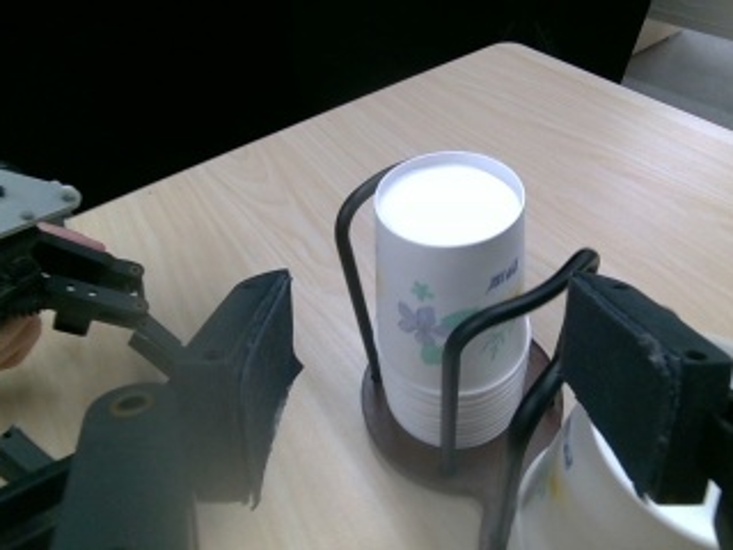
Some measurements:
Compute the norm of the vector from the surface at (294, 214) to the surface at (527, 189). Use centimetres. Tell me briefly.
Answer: Straight line: 18.9cm.
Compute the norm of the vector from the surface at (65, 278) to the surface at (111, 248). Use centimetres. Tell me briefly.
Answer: Straight line: 16.2cm.
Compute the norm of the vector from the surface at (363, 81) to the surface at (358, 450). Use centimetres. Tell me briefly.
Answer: Straight line: 70.8cm.
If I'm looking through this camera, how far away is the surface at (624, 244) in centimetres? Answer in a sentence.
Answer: I'd estimate 33.7cm.
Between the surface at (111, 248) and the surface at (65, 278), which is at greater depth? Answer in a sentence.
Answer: I'd go with the surface at (111, 248).
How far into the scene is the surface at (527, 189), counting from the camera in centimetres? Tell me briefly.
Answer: 39.0cm from the camera.
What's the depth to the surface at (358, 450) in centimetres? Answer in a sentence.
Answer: Its depth is about 26.4cm.
